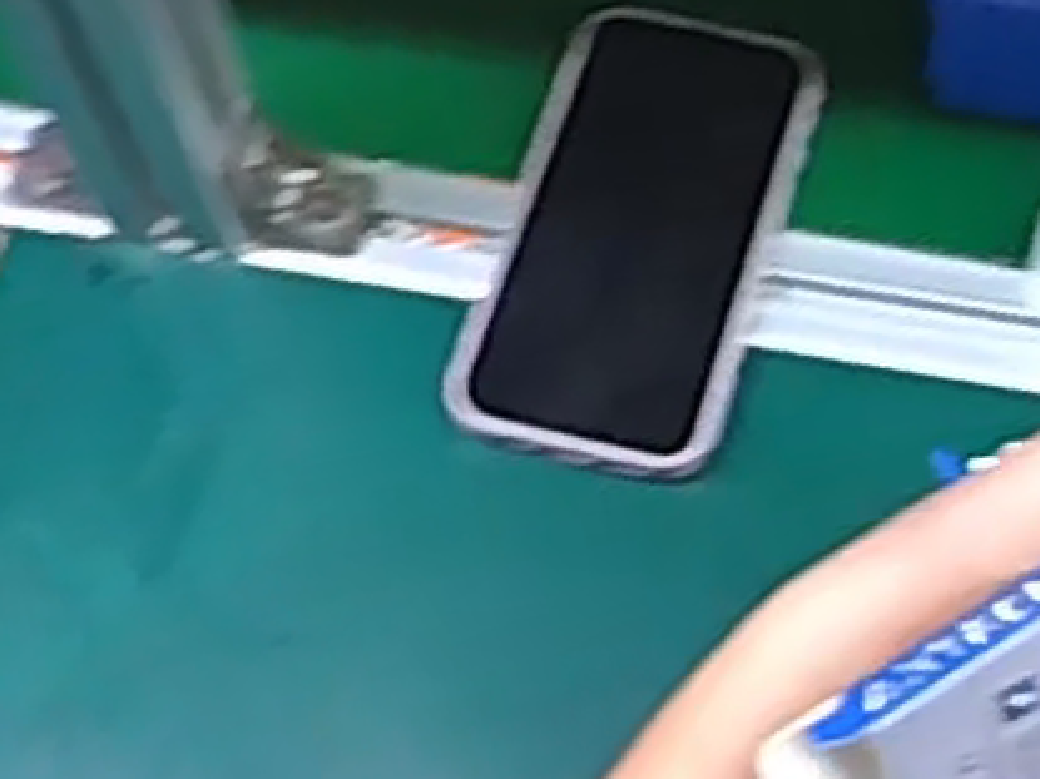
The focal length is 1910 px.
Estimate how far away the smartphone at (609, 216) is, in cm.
55.5
